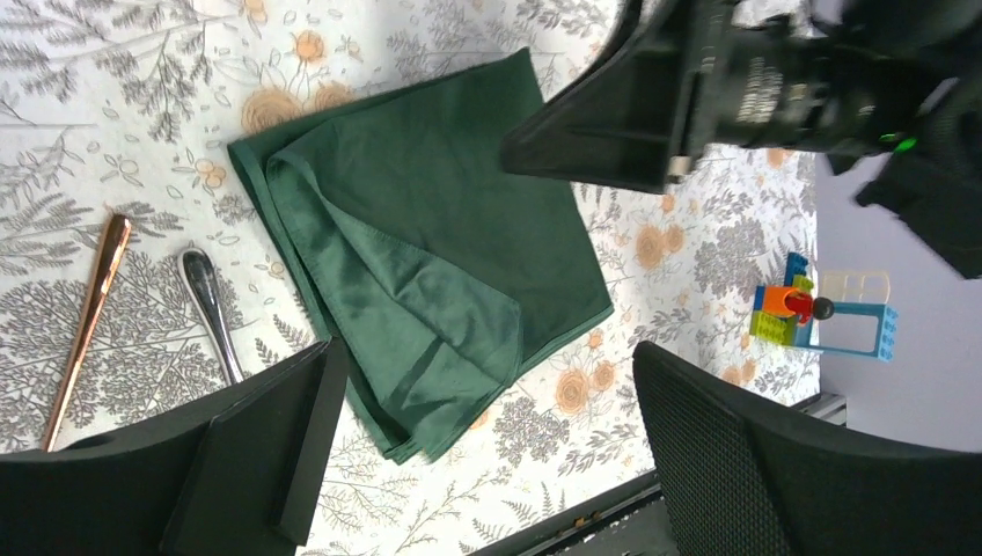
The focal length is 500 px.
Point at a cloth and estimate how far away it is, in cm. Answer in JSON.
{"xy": [434, 246], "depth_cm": 37.7}
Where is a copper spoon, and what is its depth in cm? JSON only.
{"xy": [114, 240], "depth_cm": 26.8}
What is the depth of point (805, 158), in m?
0.69
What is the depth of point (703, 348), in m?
0.57
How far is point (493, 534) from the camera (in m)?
0.41
